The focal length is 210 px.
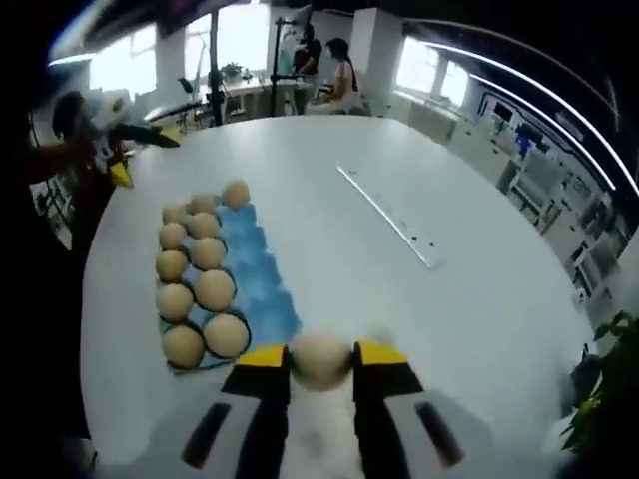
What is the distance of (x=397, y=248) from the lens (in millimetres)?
300

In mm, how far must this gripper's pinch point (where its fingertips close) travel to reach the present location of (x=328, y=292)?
116

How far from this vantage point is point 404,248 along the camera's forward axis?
30.2 cm

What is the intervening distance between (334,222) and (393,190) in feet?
0.570

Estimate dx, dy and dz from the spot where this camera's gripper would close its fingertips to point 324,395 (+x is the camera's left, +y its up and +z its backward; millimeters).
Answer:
(9, -67, -12)

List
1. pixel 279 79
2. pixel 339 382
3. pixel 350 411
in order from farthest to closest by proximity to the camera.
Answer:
1. pixel 279 79
2. pixel 350 411
3. pixel 339 382

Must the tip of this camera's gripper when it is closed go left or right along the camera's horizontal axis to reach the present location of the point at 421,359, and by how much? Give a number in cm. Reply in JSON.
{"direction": "right", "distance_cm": 10.2}

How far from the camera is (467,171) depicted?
0.588 metres

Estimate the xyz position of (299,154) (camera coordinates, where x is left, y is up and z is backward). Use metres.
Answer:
(0.055, 0.221, -0.472)

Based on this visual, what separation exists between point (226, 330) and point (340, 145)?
53.7 cm

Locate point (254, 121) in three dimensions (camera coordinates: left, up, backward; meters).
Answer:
(0.250, 0.461, -0.650)

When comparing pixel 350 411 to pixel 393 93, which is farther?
pixel 393 93

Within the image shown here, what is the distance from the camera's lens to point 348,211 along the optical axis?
0.345 meters

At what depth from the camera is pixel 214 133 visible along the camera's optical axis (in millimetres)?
565

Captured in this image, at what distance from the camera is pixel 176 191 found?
34.6 cm

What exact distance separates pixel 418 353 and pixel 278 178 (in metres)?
0.376

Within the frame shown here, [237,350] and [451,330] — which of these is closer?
[237,350]

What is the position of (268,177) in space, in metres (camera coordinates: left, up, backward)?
(0.106, 0.136, -0.391)

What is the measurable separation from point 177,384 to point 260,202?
0.297 m

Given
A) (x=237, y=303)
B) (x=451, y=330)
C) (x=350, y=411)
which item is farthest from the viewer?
(x=451, y=330)

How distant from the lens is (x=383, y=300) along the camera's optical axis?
0.794 ft

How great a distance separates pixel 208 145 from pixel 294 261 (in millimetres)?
487

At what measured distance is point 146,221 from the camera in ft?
0.936

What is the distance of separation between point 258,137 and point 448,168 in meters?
0.605

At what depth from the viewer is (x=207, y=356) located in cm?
14.5

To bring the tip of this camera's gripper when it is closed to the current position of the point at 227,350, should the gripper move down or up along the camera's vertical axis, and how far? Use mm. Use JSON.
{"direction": "down", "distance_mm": 32}

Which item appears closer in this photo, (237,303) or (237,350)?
(237,350)
